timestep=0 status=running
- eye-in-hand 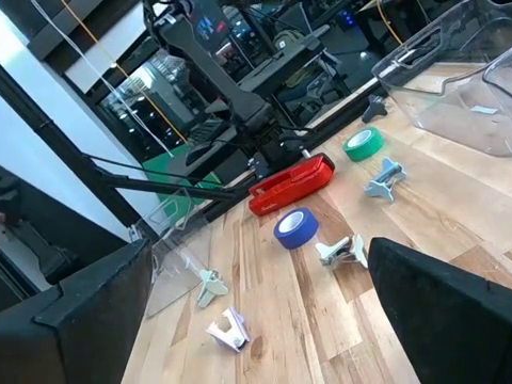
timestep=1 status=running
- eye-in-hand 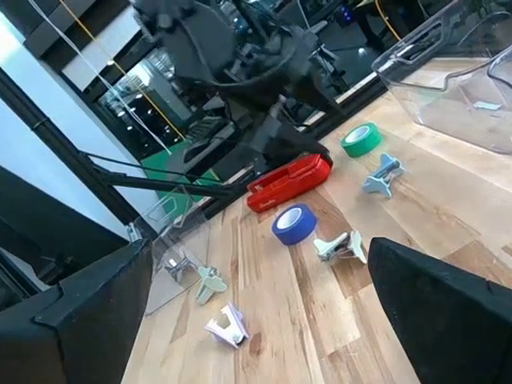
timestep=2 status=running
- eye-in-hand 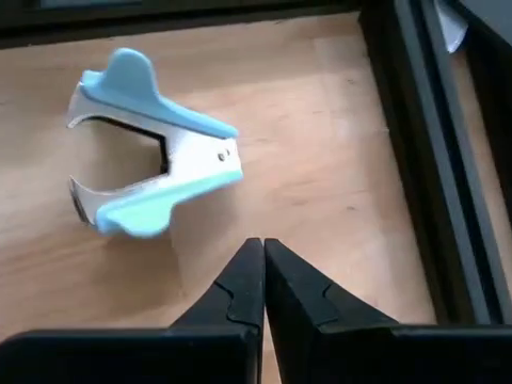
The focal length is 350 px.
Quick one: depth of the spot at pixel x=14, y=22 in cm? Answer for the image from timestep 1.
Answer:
About 315.0 centimeters.
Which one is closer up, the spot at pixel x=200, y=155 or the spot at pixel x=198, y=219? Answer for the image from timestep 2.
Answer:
The spot at pixel x=200, y=155.
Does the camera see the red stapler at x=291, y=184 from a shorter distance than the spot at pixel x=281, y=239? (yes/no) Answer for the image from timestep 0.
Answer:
No.
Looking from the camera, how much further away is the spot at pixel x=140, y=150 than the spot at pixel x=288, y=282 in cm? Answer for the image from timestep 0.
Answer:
About 316.3 centimeters.
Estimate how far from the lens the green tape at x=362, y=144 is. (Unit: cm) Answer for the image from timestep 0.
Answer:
About 56.2 centimeters.
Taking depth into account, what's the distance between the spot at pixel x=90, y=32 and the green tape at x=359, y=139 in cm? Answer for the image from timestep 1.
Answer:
About 352.9 centimeters.
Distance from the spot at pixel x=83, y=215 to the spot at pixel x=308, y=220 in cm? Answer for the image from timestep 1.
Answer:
About 327.8 centimeters.
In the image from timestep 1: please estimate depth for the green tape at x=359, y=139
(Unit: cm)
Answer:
About 56.3 centimeters.
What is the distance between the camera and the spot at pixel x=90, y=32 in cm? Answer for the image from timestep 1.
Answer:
About 324.5 centimeters.
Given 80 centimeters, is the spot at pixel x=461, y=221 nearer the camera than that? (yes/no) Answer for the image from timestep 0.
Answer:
Yes.
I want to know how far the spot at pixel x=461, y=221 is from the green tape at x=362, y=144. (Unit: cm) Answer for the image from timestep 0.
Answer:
About 24.4 centimeters.
